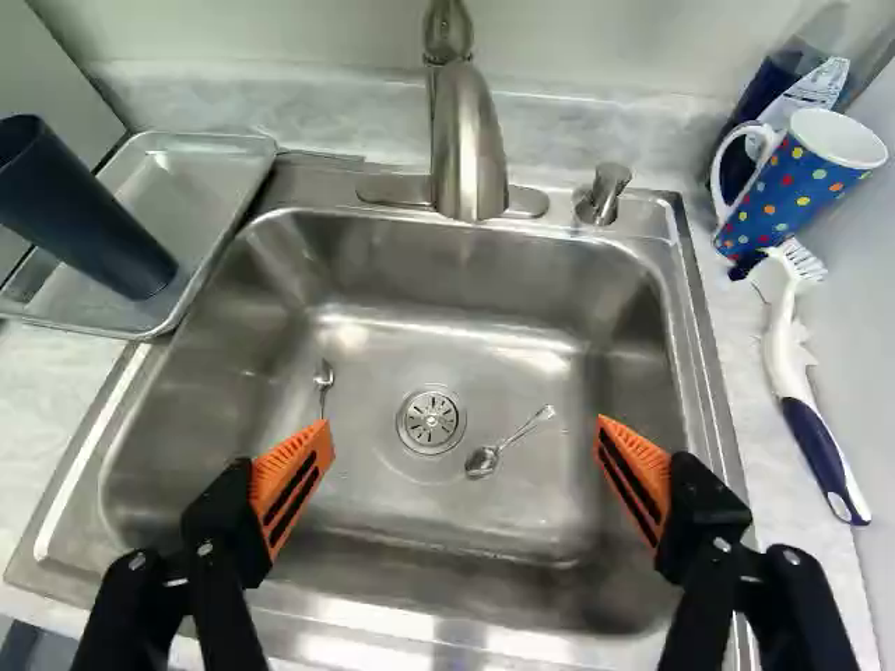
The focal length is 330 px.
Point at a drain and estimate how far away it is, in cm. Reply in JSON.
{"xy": [431, 420], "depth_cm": 52.5}
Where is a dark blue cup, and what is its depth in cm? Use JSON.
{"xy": [84, 213], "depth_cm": 26.1}
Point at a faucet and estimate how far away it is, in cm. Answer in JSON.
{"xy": [469, 147], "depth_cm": 19.3}
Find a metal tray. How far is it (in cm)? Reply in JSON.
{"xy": [210, 250], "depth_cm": 38.8}
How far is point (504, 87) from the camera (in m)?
0.409
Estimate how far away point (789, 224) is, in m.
0.332
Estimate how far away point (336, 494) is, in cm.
47.4
